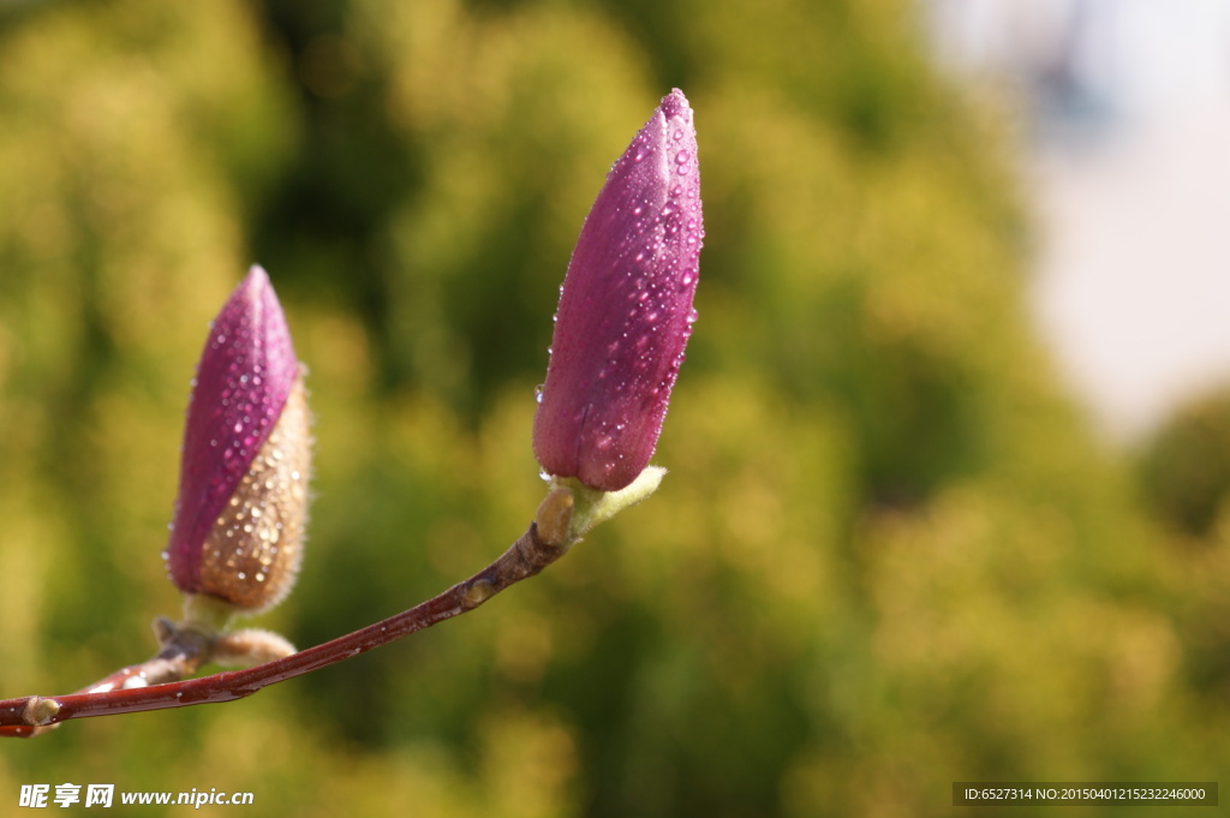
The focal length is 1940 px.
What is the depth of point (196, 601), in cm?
26.5
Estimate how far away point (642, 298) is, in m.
0.22
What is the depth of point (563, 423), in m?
0.23
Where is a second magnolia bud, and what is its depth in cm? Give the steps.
Pixel: (243, 459)
Edge pixels: (233, 609), (257, 267)
Apparent size = √((257 - 233)² + (609 - 267)²) = 343 px
Real size ≈ 4.6 cm
Depth = focal length × real size / apparent size = 1940 × 4.6 / 343 = 26.0 cm
